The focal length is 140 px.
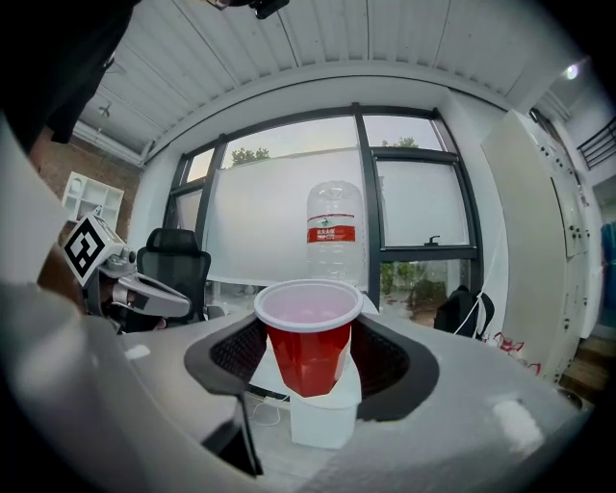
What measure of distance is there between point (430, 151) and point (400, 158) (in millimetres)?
296

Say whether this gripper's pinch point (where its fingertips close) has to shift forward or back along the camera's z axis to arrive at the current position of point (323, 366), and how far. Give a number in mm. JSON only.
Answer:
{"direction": "back", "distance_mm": 27}

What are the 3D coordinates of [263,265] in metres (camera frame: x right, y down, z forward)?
(-0.381, 0.180, 1.187)

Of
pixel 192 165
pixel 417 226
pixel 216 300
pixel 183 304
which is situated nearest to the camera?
pixel 183 304

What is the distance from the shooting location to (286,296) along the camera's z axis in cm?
10.1

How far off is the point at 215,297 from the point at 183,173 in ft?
6.321

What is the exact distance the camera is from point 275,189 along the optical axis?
1229 mm

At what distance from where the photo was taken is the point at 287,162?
1234 millimetres

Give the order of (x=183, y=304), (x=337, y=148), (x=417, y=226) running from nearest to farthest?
1. (x=183, y=304)
2. (x=417, y=226)
3. (x=337, y=148)

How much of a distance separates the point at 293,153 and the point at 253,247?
3.108 feet

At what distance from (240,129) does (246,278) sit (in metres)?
1.749

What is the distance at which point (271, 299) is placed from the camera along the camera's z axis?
95mm

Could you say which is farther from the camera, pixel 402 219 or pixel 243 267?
pixel 243 267

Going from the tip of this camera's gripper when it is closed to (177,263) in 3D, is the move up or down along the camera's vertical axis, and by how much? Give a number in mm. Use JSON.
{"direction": "down", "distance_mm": 81}

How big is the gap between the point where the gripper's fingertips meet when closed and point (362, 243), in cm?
46.6

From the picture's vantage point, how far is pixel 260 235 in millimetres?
1221

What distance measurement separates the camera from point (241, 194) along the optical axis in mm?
1322

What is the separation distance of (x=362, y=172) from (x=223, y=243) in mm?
1398

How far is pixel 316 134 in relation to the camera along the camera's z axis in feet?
3.997

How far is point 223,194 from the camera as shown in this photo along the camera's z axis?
4.550ft

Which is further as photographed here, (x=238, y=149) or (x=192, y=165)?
(x=192, y=165)

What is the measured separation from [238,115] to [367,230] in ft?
6.009

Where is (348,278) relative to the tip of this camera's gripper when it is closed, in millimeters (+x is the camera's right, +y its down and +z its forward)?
(148, 69, 384)

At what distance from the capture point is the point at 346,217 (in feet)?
1.625

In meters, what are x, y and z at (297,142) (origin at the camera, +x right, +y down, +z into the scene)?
(-0.103, -0.982, 1.252)

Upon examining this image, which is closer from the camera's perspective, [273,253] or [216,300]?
[273,253]

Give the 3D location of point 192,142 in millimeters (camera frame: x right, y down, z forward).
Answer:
(-1647, -1440, 1500)
